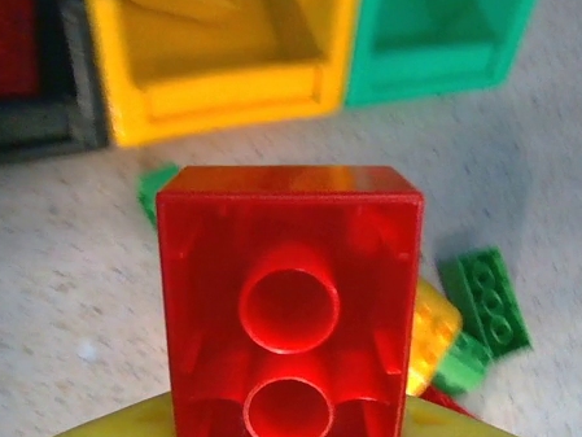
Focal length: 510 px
pixel column 433, row 110 camera range (centimetres) = 33.9
depth to pixel column 184, row 204 (centimetres) = 6.1
closest to lens, pixel column 497, row 125 or pixel column 123, row 3 = pixel column 123, row 3
pixel column 46, row 272 range from camera (centimetres) = 23.8
